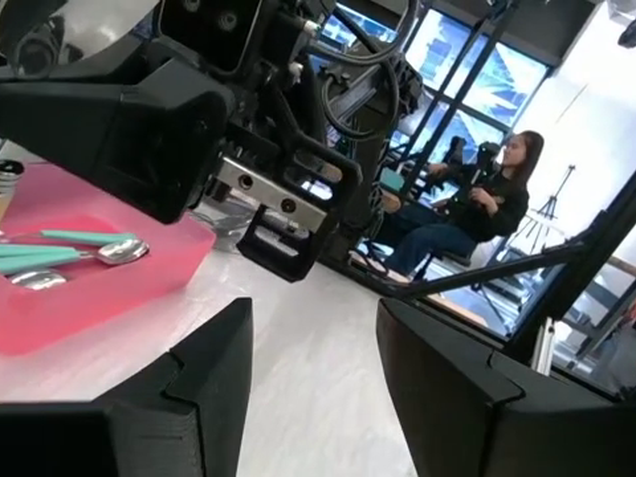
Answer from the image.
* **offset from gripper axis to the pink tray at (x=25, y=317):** 18.7cm to the left; 9.6cm down
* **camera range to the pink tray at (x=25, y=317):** 30.0cm
